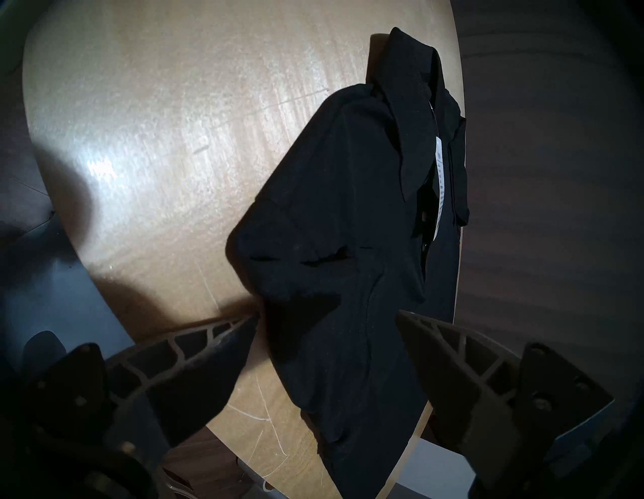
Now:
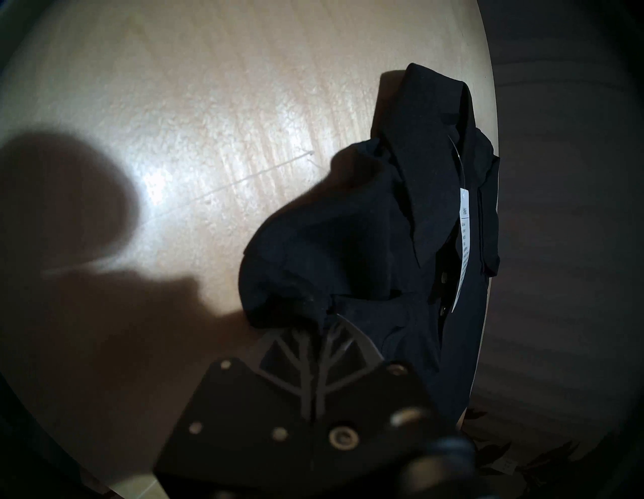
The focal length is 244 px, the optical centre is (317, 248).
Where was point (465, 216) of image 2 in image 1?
[440, 161]
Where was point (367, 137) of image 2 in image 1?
[364, 82]
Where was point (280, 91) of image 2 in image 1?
[306, 40]
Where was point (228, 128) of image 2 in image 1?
[275, 62]
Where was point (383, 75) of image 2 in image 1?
[372, 36]
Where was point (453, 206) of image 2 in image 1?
[430, 147]
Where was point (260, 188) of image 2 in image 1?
[296, 110]
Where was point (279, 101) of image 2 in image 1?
[305, 47]
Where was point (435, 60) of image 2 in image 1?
[409, 28]
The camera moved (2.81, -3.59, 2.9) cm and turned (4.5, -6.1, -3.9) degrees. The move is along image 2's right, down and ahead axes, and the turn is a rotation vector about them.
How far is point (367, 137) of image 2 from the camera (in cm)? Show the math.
Same point in image 1: (364, 82)
Lens distortion: too large to triangulate
Depth by eye ≈ 13.3 cm
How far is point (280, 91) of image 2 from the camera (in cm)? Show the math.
Same point in image 1: (306, 40)
Lens distortion: too large to triangulate
Depth by eye ≈ 9.2 cm
